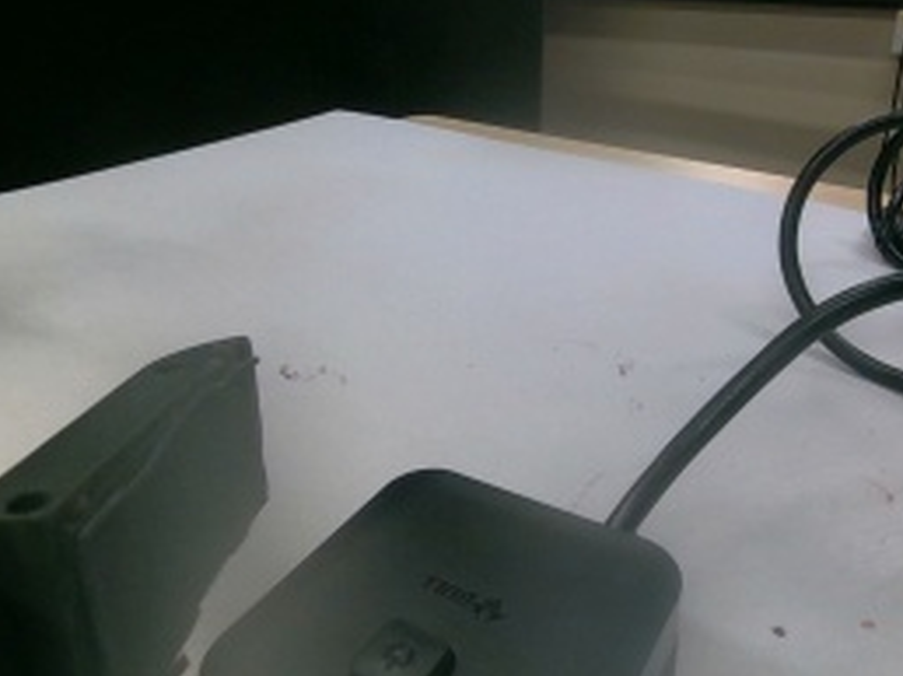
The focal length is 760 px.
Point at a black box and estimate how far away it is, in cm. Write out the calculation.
Location: (449, 635)
Edges: (257, 604), (677, 604)
Size in the image = 677 - 257 = 420 px
Physical size ≈ 6.7 cm
Depth = focal length * physical size / size in the image = 760 * 6.7 / 420 = 12.1 cm
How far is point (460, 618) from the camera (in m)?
0.12
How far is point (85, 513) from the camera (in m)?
0.06
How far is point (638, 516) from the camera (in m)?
0.18
